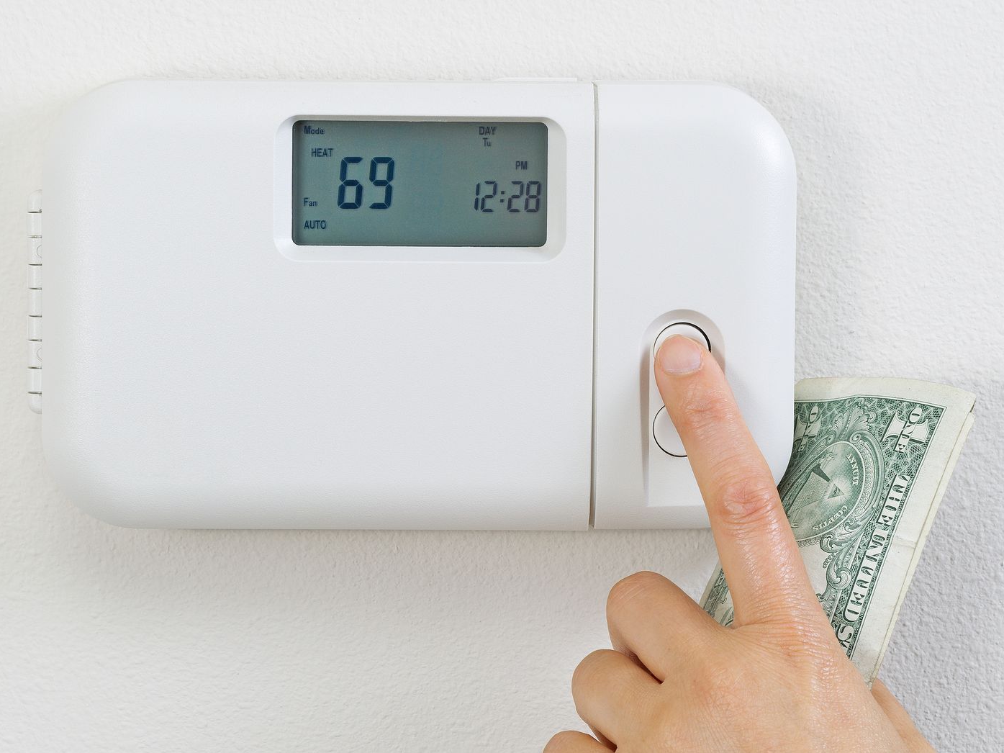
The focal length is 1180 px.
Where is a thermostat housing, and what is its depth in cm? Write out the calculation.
Location: (405, 301)
Edges: (34, 318), (792, 273)
Size in the image = √((792 − 34)² + (318 − 273)²) = 759 px
Physical size ≈ 16.5 cm
Depth = focal length × physical size / size in the image = 1180 × 16.5 / 759 = 25.7 cm
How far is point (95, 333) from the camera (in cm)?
25.4
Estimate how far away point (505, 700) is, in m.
0.284
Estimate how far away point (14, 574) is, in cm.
28.2
